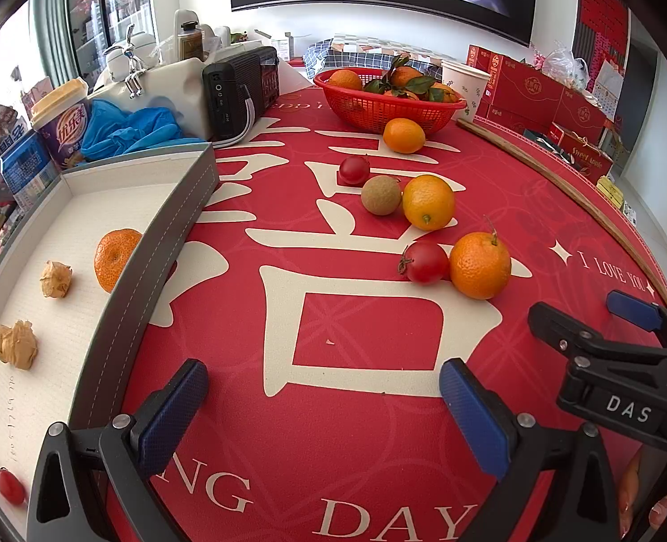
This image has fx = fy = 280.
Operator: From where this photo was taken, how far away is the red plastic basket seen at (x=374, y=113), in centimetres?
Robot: 22.3 cm
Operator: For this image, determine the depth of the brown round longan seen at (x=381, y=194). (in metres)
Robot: 0.156 m
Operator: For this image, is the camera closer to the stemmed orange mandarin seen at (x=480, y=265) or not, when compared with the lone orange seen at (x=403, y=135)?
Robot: yes
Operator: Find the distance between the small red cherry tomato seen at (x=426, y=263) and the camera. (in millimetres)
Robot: 127 mm
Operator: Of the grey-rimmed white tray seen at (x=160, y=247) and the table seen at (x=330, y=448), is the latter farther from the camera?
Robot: no
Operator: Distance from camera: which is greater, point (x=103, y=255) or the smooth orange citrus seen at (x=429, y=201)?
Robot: the smooth orange citrus seen at (x=429, y=201)
